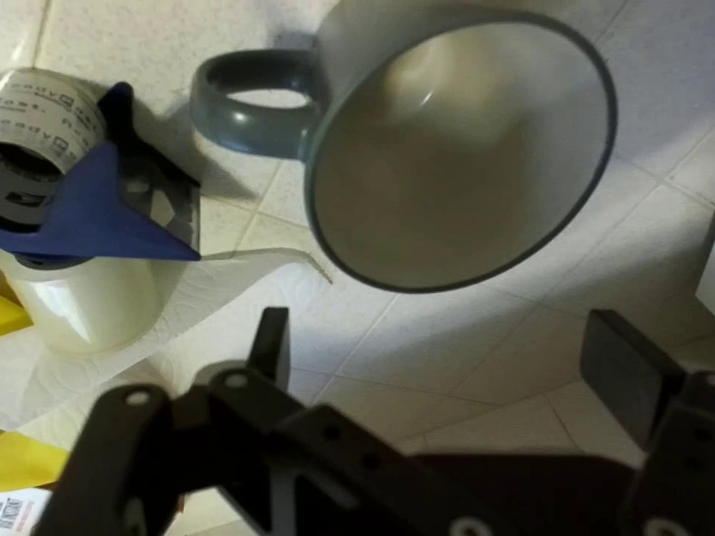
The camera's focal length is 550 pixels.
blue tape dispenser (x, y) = [89, 204]
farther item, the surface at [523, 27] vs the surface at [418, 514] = surface at [523, 27]
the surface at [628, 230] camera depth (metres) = 0.360
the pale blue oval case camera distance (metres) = no pale blue oval case in view
